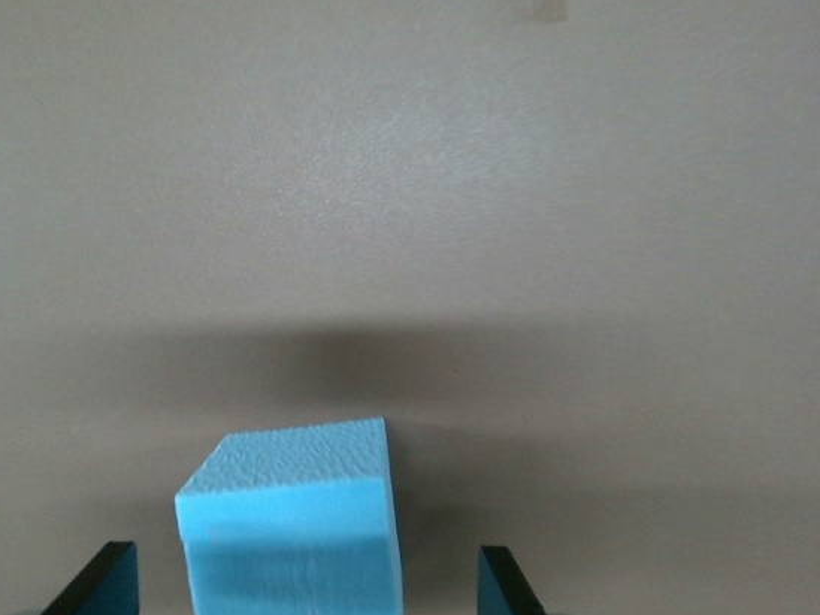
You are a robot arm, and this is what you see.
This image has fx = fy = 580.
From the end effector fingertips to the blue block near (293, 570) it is 0.6 inches.
